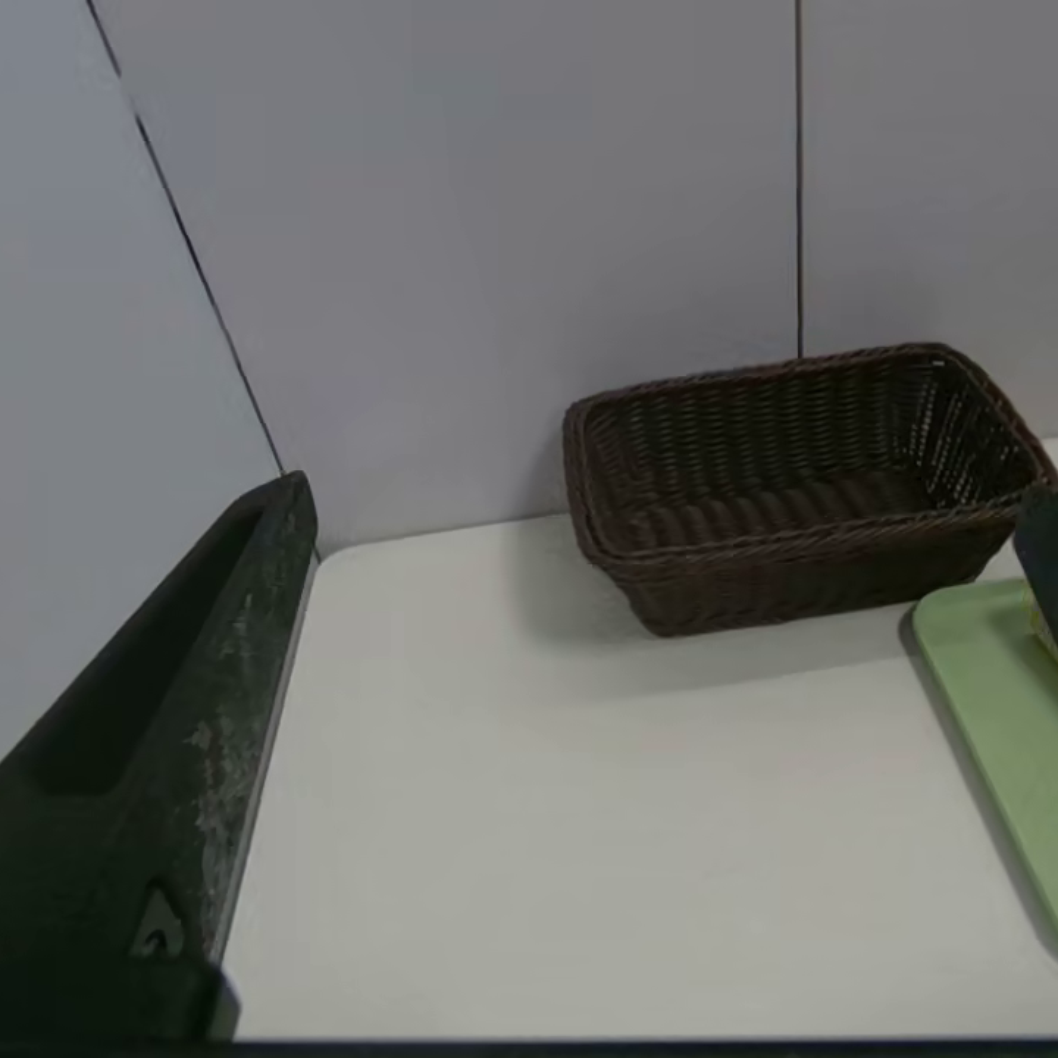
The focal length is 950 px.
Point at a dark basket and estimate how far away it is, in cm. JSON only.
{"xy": [798, 478], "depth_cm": 73.9}
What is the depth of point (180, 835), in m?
0.080
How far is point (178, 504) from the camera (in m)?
0.622
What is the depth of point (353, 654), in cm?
67.8
